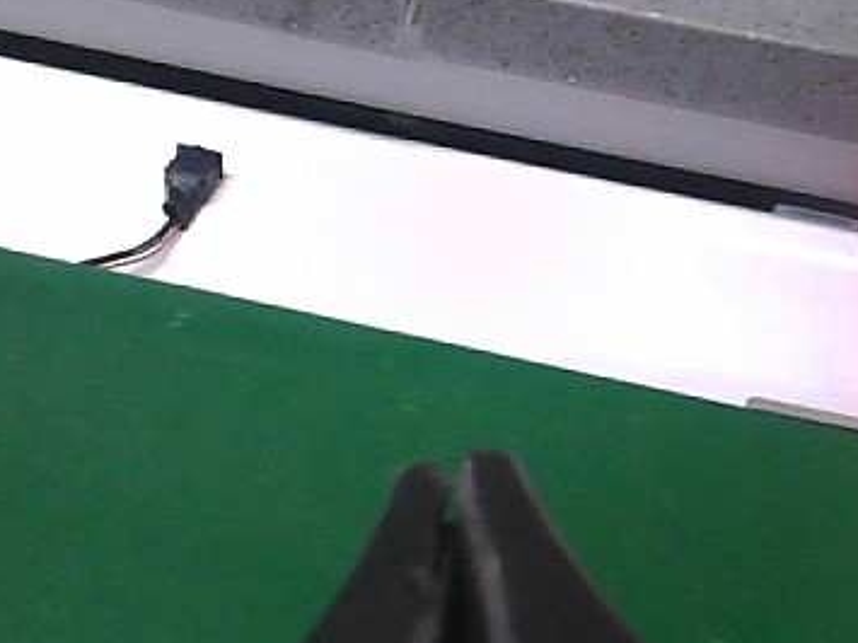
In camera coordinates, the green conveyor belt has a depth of 32.8 cm.
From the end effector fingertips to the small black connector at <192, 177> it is 41.6 cm.
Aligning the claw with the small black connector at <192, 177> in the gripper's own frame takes 11.5 cm left and 8.9 cm down.
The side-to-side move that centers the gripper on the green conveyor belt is 11.3 cm left.
